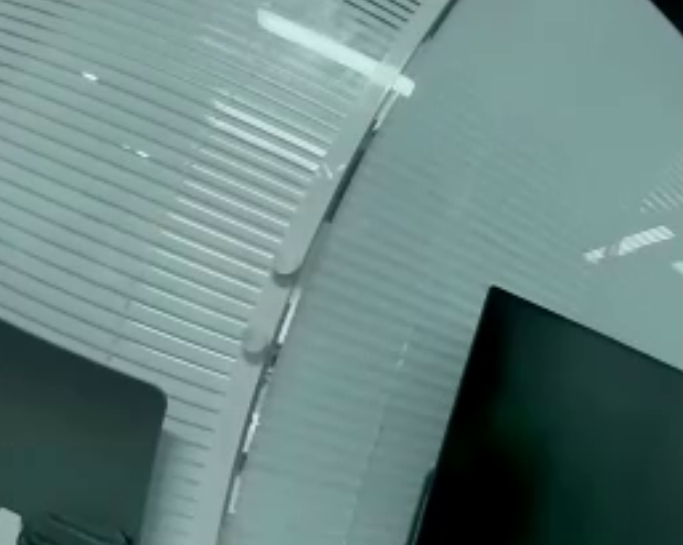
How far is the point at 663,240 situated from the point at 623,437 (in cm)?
46.2

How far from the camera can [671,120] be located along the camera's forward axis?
2.147ft

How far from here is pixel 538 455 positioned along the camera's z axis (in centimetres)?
35.1

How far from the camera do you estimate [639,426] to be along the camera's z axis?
356 millimetres

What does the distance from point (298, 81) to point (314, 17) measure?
0.116 meters

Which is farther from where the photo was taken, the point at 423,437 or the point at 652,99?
the point at 652,99

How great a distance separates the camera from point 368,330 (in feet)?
1.758

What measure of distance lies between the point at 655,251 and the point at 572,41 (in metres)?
0.447

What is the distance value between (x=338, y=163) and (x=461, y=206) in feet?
0.588

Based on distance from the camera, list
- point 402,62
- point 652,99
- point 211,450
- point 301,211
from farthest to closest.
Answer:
point 652,99, point 402,62, point 301,211, point 211,450

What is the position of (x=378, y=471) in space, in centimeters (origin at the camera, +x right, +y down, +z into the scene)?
(3.3, 25.8, 50.0)

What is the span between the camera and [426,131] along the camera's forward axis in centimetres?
59.7

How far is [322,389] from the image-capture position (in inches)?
20.32

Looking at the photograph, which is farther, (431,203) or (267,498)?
(431,203)

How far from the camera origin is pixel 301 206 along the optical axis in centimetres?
54.0

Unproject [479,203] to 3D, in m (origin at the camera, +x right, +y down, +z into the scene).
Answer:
(0.195, -0.108, 0.581)

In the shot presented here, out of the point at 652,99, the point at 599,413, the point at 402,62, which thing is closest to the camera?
the point at 599,413

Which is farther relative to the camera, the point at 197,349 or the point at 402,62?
the point at 402,62

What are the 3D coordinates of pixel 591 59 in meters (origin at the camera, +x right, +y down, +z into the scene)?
(0.431, -0.445, 0.658)

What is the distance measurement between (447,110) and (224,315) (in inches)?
16.64

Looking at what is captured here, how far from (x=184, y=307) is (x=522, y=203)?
1.588 feet

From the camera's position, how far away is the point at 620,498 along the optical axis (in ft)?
1.095

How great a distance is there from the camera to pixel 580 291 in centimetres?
56.6
